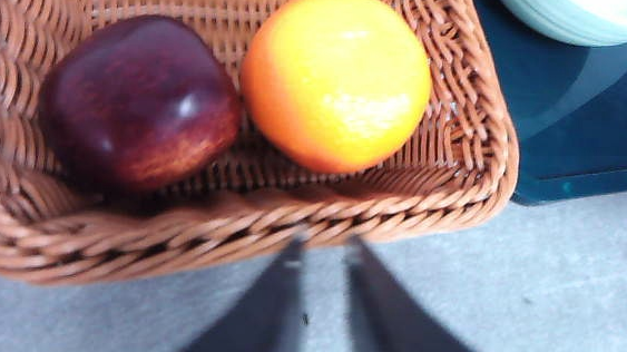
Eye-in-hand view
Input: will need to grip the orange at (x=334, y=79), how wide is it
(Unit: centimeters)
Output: 7.2 cm.
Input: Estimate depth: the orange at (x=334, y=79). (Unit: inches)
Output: 7.2 in.
